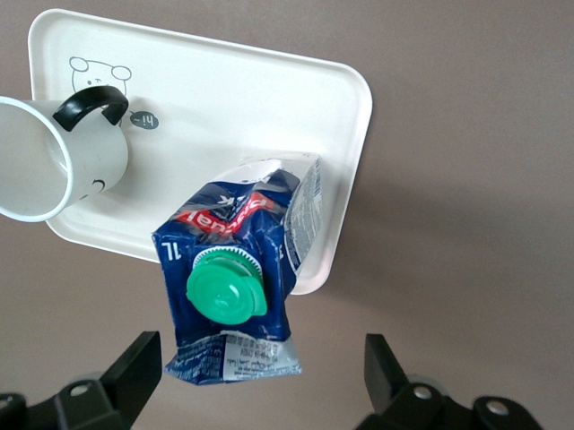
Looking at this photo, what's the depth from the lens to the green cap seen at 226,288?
Looks like 0.134m.

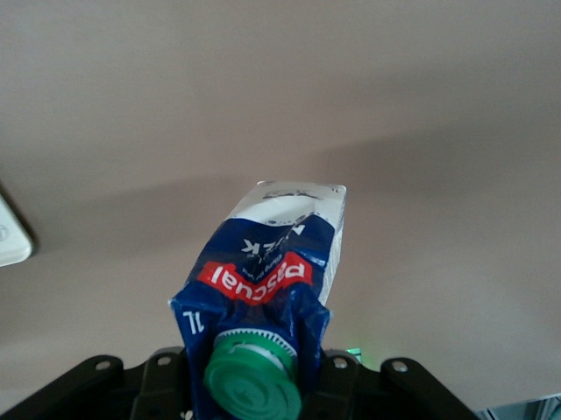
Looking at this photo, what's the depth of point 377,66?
Looks like 0.423m.

